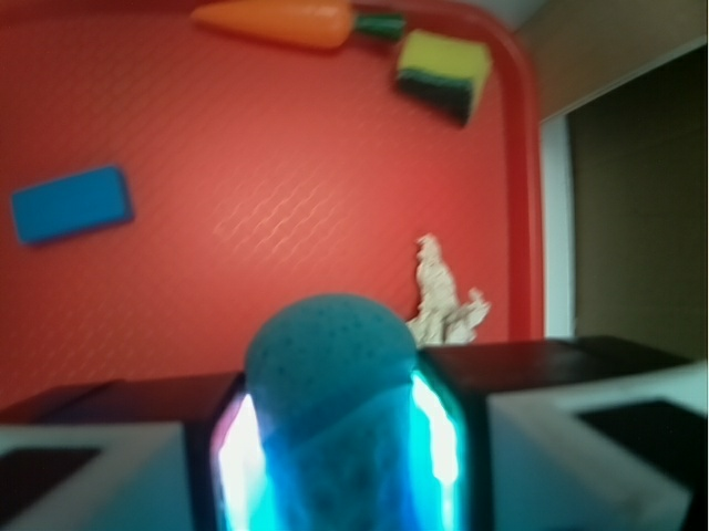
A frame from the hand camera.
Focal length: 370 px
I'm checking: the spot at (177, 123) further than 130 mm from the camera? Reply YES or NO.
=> YES
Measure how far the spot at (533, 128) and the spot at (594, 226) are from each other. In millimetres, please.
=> 84
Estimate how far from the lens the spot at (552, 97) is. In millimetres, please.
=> 242
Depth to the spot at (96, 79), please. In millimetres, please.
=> 212
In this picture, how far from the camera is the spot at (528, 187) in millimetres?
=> 252
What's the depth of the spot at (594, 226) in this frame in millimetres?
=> 256
